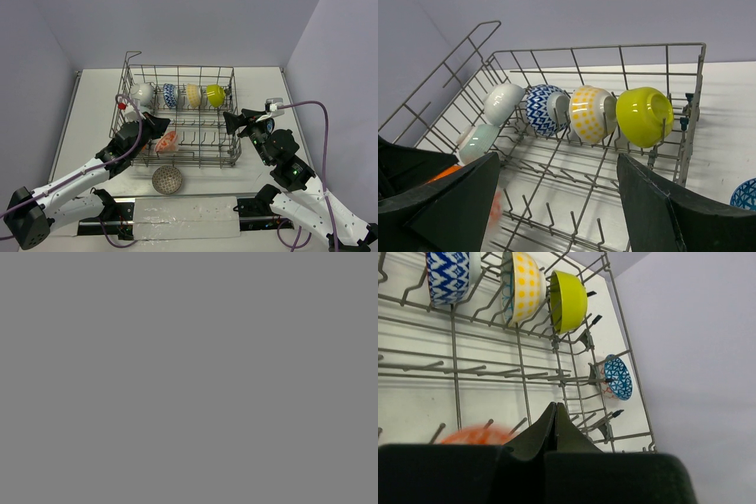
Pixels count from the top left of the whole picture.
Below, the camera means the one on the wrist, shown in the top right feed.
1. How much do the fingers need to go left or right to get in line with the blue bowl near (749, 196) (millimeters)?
right 272 millimetres
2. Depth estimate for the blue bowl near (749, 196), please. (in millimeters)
362 millimetres
